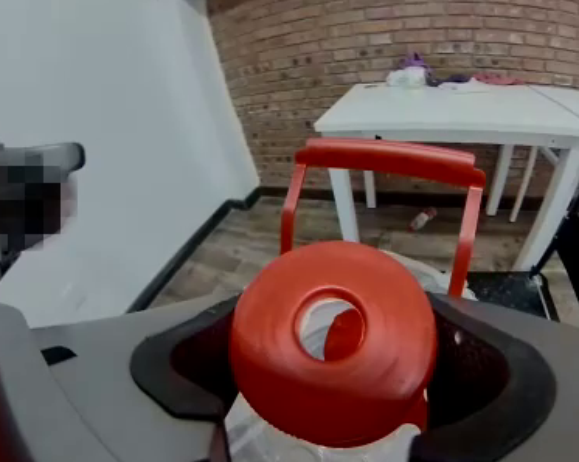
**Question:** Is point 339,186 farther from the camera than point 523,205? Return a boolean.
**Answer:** False

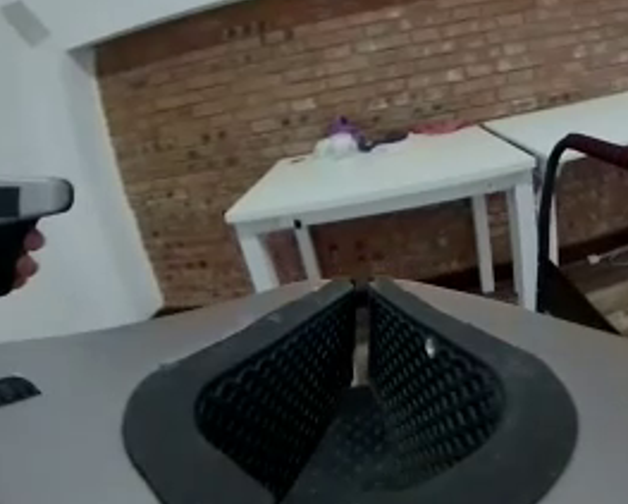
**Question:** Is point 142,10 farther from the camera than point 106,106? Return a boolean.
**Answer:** False

